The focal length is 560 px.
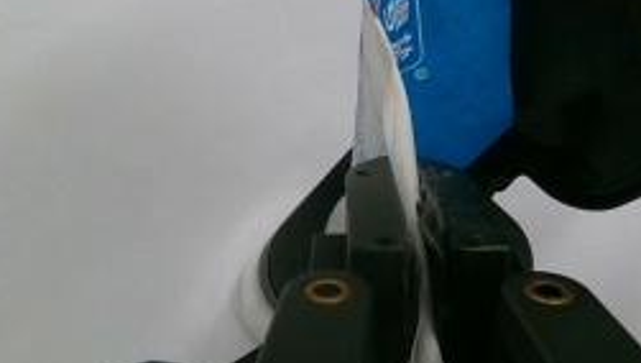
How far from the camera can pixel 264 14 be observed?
0.279m

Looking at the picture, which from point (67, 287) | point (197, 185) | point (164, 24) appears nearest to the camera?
point (67, 287)

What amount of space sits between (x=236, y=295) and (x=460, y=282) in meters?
0.162

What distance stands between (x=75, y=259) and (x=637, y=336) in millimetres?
273

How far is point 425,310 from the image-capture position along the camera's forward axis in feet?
0.288

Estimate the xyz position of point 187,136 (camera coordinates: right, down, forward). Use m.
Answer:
(-0.058, -0.019, 0.248)

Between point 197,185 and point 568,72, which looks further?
point 197,185

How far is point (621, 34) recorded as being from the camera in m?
0.134

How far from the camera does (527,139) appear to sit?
171 mm

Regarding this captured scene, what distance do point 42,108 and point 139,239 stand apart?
0.068m

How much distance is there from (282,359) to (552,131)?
131 mm

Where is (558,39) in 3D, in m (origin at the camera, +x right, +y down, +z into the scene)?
(0.064, -0.038, 0.147)

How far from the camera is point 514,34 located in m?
0.155

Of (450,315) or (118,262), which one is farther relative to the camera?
(118,262)

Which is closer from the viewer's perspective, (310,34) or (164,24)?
(164,24)

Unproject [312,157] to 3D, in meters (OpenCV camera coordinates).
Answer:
(-0.003, -0.011, 0.261)

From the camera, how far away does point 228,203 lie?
24.3 centimetres

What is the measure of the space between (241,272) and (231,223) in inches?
1.30

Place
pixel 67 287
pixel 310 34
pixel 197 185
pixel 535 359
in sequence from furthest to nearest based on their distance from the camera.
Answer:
pixel 310 34 → pixel 197 185 → pixel 67 287 → pixel 535 359

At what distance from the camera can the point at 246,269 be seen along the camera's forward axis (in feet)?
0.686

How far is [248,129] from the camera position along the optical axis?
0.257 m

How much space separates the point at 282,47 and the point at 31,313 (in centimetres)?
16.0

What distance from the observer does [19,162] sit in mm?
225
